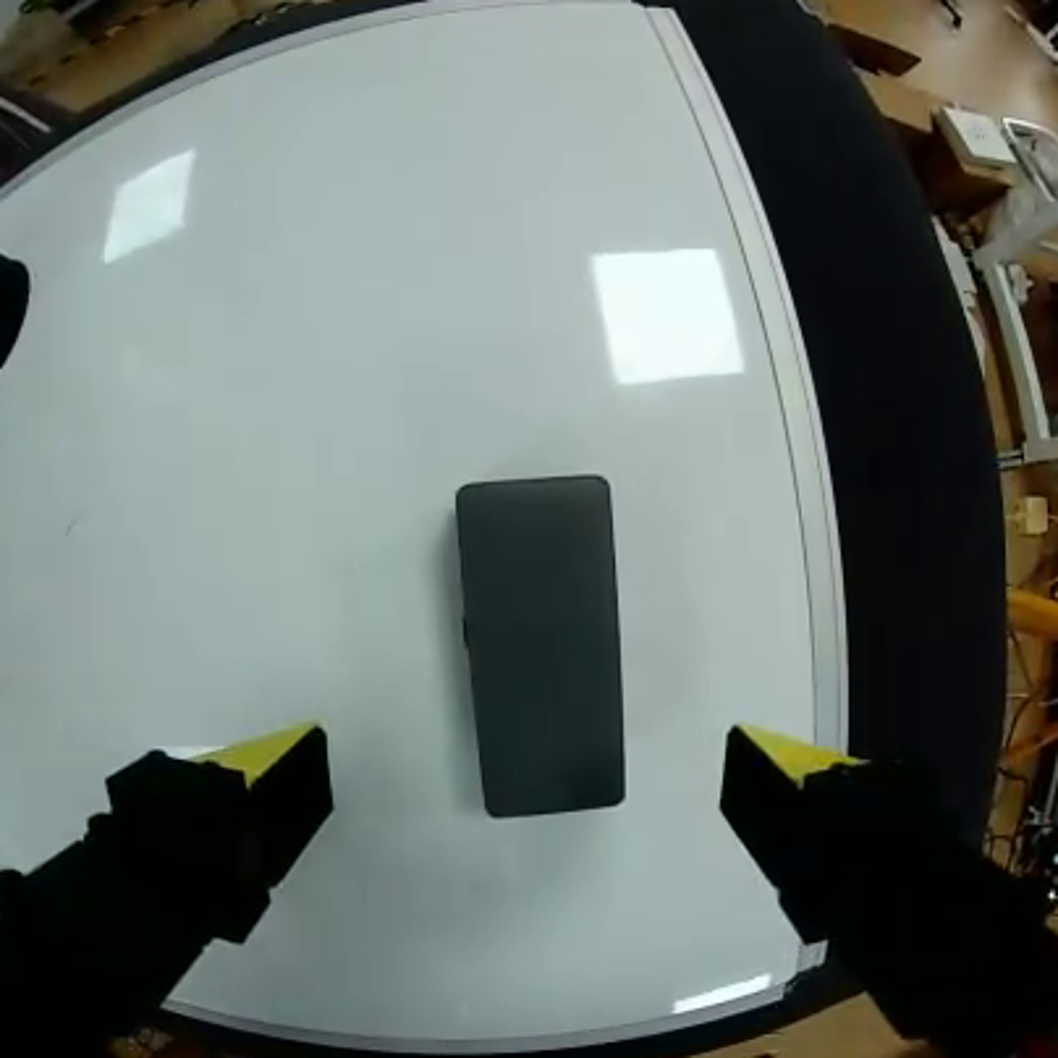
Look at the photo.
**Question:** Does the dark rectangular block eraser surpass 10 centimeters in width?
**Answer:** no

